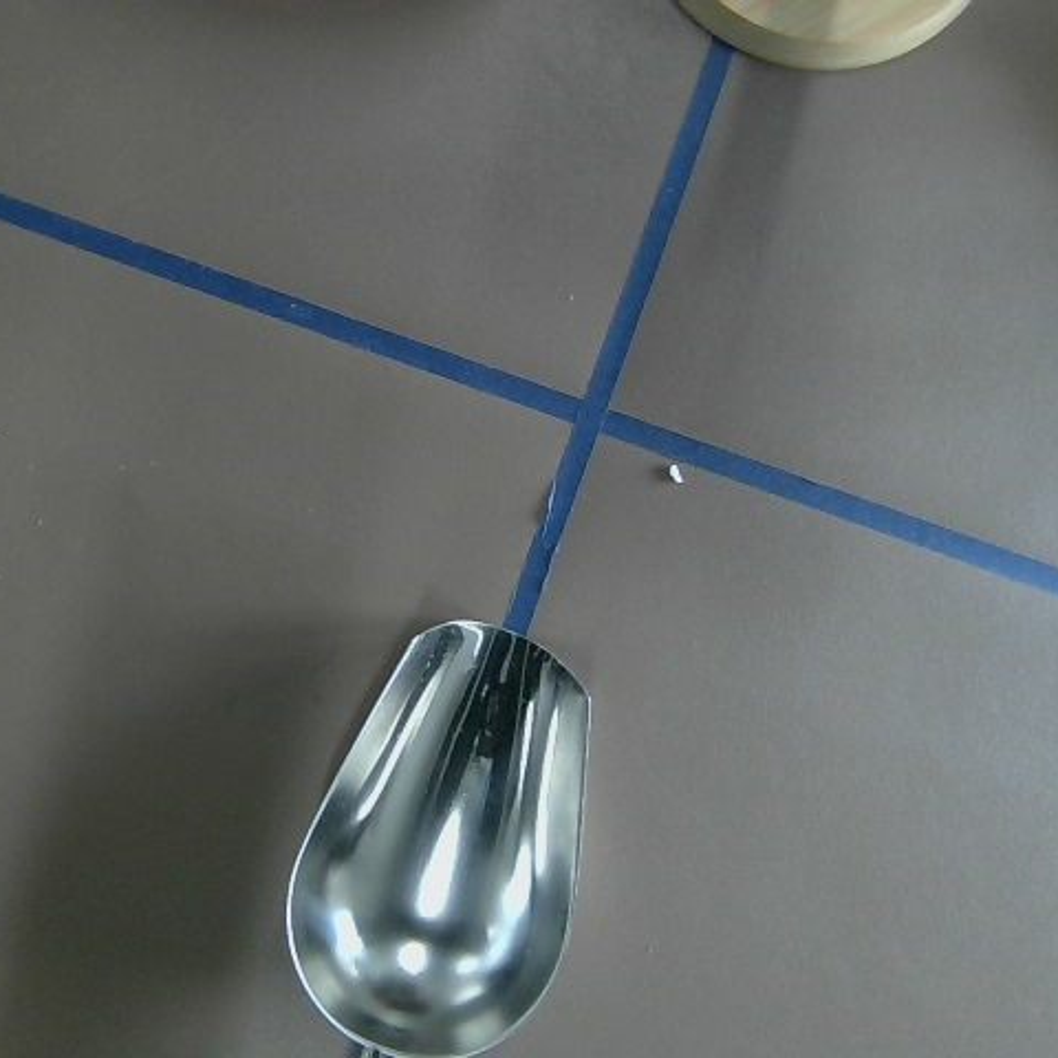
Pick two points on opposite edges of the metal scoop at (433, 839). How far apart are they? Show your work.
True size ≈ 9.6 cm
Edges: (314, 820), (575, 863)
Size in pixels = sqrt((575 - 314)^2 + (863 - 820)^2) = 265 px
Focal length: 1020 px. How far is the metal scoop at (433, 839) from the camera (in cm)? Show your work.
Depth = focal length * true size / size in pixels = 1020 * 9.6 / 265 = 37.0 cm
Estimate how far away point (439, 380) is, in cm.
39.8
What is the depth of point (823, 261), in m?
0.40
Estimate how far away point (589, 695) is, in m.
0.40
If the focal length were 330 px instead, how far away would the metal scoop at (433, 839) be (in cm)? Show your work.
Depth = focal length * true size / size in pixels = 330 * 9.6 / 265 = 12.0 cm
